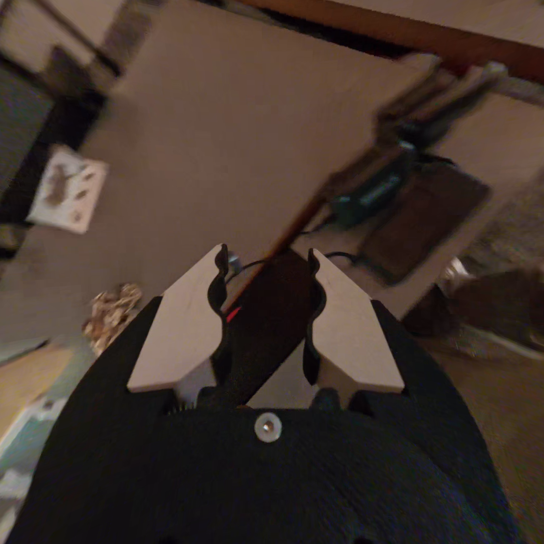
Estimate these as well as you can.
the depth at the spot at pixel (x=200, y=25)?
=> 46.0 centimeters
the depth at the spot at pixel (x=104, y=146)?
=> 53.0 centimeters
the depth at the spot at pixel (x=278, y=136)?
=> 35.2 centimeters
the depth at the spot at pixel (x=454, y=152)?
=> 26.0 centimeters
